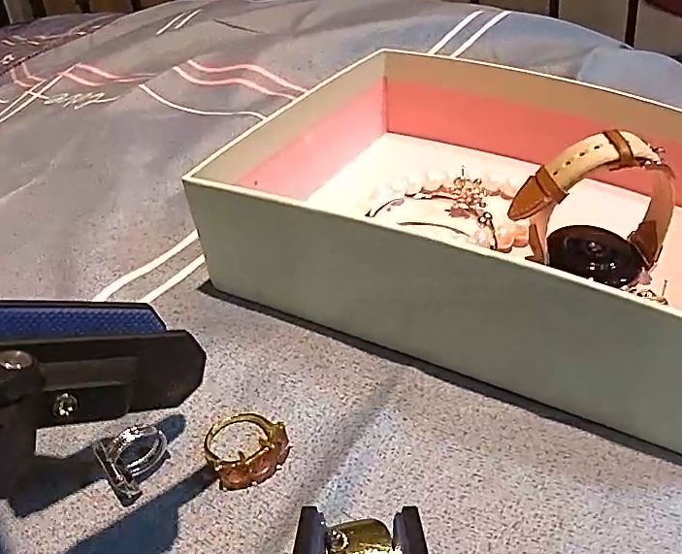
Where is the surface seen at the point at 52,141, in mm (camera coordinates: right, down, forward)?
(-190, -96, 361)

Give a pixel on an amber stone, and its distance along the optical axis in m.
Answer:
(245, 450), 0.159 m

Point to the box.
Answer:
(493, 316)

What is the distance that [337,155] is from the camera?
0.929 ft

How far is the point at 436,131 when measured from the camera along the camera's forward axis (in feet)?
0.993

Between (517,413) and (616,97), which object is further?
(616,97)

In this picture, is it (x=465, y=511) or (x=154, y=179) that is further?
(x=154, y=179)

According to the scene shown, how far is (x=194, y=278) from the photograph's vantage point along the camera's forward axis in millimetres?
232

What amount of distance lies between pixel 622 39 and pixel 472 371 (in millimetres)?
1202

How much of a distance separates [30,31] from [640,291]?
829mm

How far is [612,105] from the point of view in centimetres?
24.3

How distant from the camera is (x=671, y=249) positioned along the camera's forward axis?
0.742ft

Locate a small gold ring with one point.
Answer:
(364, 547)

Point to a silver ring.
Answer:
[131, 457]

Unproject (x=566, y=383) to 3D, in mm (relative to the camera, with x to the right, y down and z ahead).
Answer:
(63, 29, 158)

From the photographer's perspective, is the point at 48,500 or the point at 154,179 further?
the point at 154,179

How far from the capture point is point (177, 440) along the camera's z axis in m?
0.167

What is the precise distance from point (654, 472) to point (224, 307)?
0.505 feet

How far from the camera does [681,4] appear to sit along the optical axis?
3.383ft

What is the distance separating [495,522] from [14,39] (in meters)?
0.839

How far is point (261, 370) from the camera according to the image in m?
0.187
